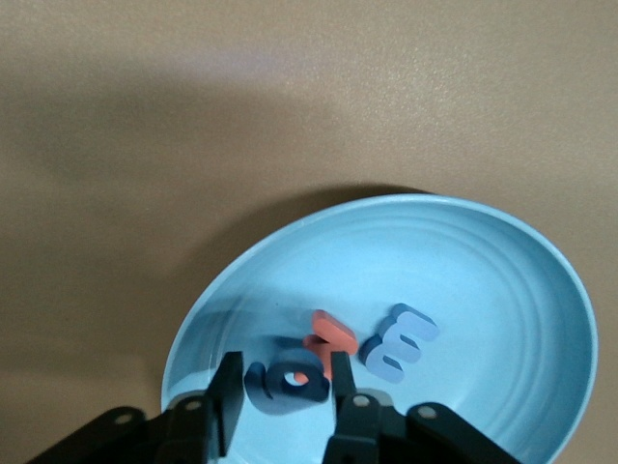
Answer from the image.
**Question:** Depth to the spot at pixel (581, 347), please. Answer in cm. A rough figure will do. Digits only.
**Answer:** 17

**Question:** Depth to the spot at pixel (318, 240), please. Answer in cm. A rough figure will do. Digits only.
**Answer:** 16

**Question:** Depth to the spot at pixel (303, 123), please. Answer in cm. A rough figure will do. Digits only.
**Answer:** 15

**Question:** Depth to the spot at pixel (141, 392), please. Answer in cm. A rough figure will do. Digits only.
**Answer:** 18

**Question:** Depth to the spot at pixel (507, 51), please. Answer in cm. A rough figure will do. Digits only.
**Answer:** 15

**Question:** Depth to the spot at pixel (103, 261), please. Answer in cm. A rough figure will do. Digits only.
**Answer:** 16

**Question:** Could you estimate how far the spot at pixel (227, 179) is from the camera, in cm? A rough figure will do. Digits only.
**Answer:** 15

